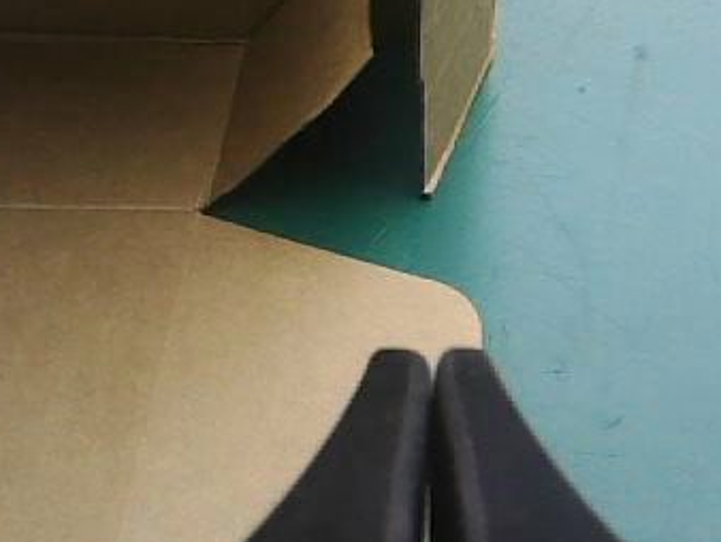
**Question:** Report the depth value at the point at (1, 240). Report lengths in cm. Leave out the unit.
**Answer:** 35.5

**Question:** How far is it from the point at (1, 240) over to the point at (178, 476)? Report lengths in cm. Leave out the unit.
**Answer:** 10.9

**Question:** please estimate depth for the point at (77, 20)
Report lengths in cm. Leave out the unit.
**Answer:** 41.4

**Question:** Find the depth of the point at (609, 415). Report lengths in cm. Leave out the unit.
**Answer:** 31.6

